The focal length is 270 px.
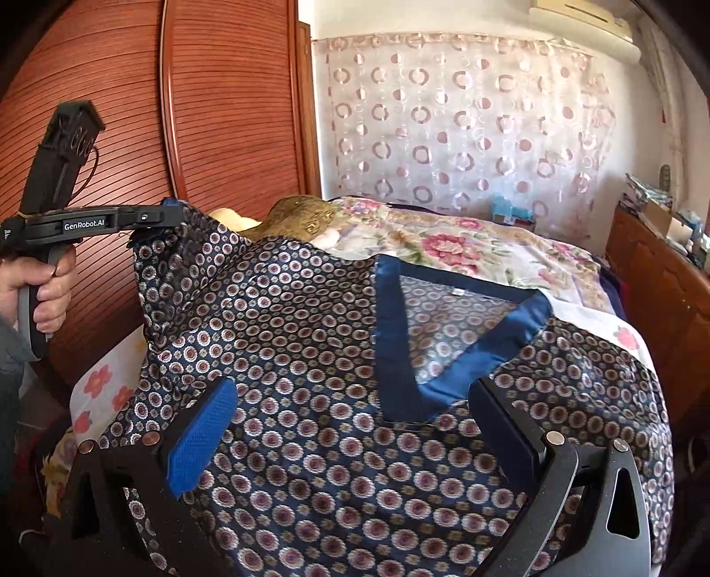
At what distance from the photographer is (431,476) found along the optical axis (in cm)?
13.2

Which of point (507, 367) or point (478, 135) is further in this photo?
point (478, 135)

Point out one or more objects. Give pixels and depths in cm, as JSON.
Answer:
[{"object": "slatted wooden wardrobe", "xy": [200, 111], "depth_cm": 67.1}, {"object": "floral bedspread", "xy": [479, 253], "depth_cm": 95.4}]

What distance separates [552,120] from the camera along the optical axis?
1128 millimetres

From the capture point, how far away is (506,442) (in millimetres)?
68

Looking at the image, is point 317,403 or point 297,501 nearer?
point 297,501

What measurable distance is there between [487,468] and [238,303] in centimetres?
27.2

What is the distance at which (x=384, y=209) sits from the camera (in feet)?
4.390

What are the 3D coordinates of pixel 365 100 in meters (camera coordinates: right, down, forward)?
(0.095, -1.550, 1.664)

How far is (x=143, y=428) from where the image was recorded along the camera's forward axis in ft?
0.537

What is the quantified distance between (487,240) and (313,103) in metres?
1.786

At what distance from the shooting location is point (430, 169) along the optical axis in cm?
176.9

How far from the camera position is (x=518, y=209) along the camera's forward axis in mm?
1549

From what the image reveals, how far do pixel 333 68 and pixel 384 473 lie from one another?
247.1cm

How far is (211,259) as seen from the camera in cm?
29.0

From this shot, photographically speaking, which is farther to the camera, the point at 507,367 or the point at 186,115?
the point at 186,115

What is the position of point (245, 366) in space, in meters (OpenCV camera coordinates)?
(-0.093, 0.054, 0.221)

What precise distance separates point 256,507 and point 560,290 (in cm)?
100.3
